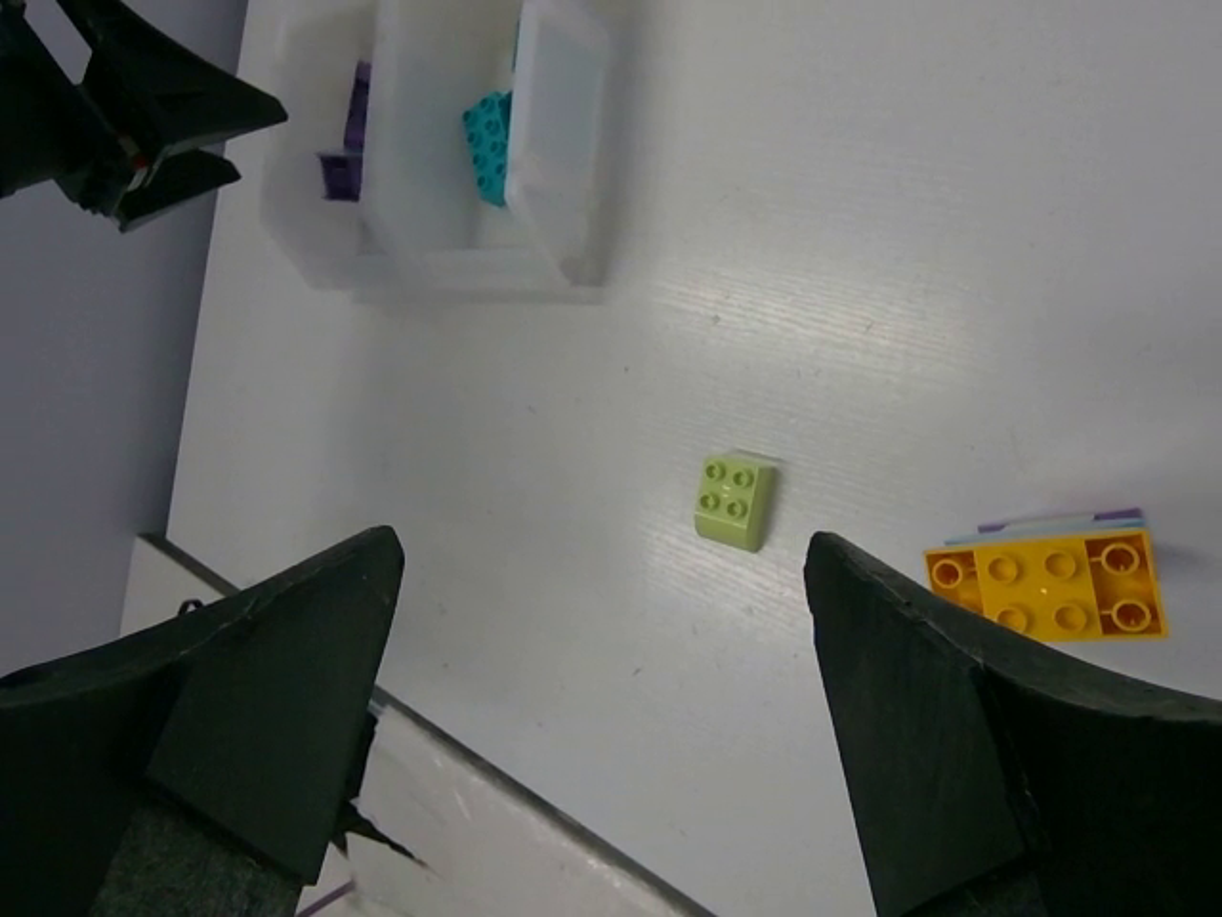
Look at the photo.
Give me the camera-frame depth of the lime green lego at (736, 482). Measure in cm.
38.6 cm.
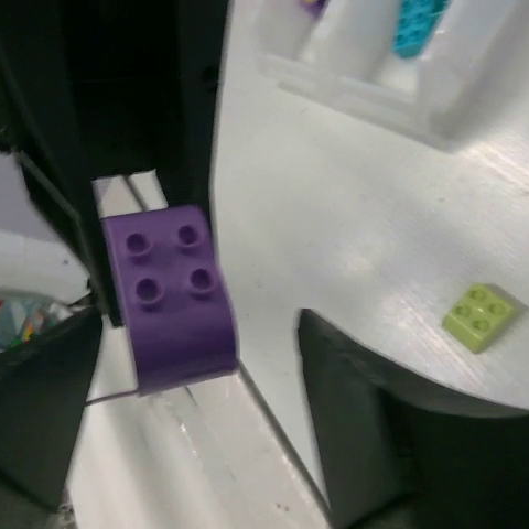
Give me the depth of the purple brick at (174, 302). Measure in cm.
13.1 cm.
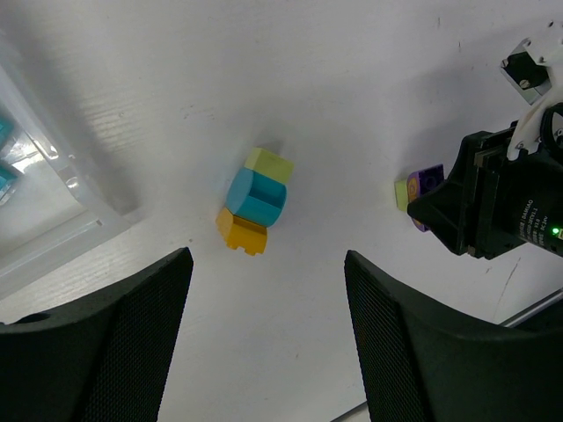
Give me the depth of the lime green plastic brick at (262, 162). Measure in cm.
27.4 cm.
